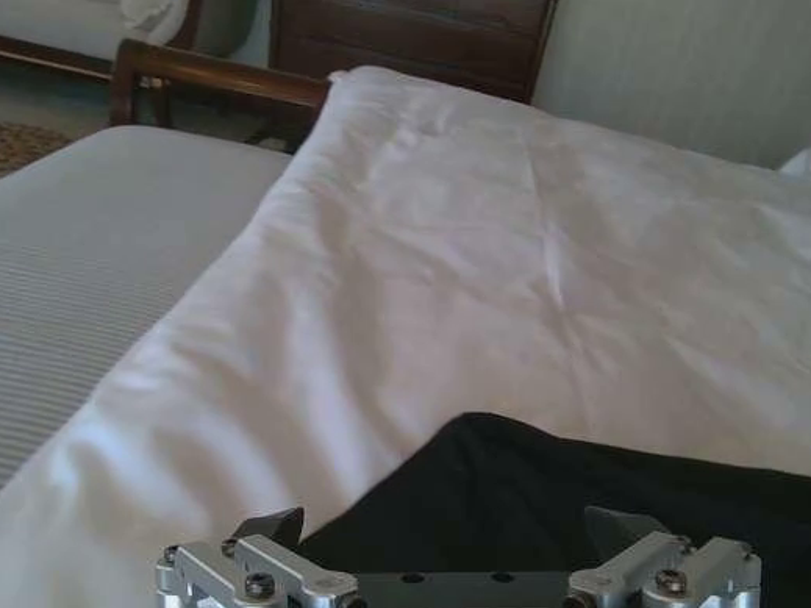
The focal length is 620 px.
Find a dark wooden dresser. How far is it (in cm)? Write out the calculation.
Pixel: (480, 42)
Endpoints: (271, 48), (543, 48)
Apparent size = 543 - 271 = 272 px
True size ~ 115.3 cm
Depth = focal length * true size / apparent size = 620 * 115.3 / 272 = 262.8 cm
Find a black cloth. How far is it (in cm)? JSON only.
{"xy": [494, 494], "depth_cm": 33.2}
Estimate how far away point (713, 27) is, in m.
2.879
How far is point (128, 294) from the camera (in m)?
0.754
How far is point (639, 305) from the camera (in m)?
0.574
